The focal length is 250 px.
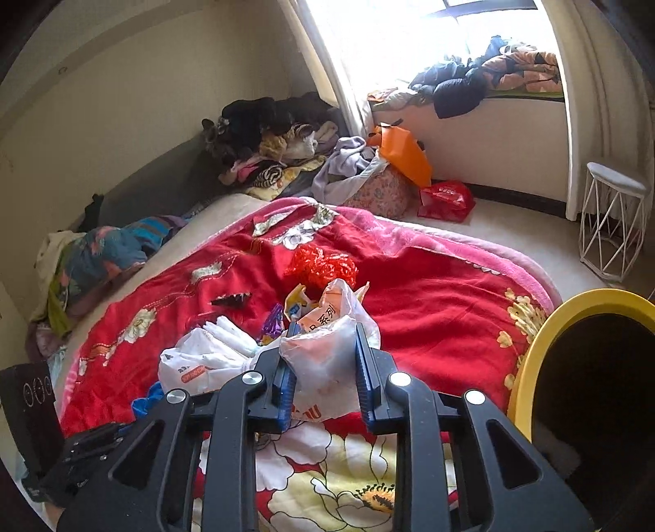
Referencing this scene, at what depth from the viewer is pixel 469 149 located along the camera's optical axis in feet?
4.014

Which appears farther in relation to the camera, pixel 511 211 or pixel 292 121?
pixel 292 121

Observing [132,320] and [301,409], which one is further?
[132,320]

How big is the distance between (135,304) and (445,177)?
5.959ft

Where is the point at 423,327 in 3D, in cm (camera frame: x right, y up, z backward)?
(10.2, -6.2, -24.6)

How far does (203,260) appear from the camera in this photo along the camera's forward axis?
66.9 centimetres

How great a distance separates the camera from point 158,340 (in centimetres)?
40.1

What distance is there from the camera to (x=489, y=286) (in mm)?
251

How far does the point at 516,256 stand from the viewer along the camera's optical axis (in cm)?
28.9

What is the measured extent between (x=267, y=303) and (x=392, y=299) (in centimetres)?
18.9

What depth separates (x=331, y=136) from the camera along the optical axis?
1716mm

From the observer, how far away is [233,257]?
22.37 inches

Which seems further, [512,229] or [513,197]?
[513,197]

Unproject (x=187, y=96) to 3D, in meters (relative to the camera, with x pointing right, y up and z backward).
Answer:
(-1.357, 1.686, -1.736)

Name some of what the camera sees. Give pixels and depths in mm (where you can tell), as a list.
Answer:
- red bag (444, 199): 1315 mm
- red crumpled wrapper (321, 266): 303 mm
- orange bag (403, 154): 1336 mm
- window sill (525, 96)
- white plastic bag (324, 364): 93 mm
- white wire stool (612, 229)

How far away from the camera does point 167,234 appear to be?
1374 millimetres

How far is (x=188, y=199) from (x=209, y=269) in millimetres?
1675

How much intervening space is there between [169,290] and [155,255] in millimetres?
846
